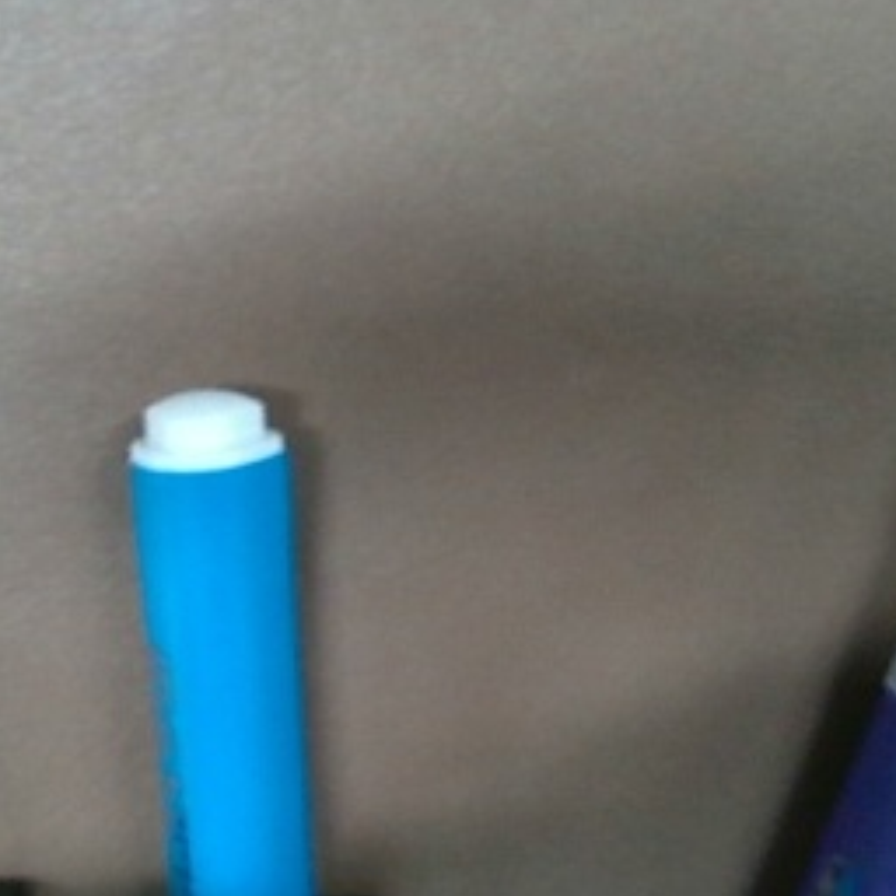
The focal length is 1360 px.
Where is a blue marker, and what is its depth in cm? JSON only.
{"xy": [229, 754], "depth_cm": 13.8}
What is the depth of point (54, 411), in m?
0.14
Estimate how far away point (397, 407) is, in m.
0.14
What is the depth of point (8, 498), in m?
0.15
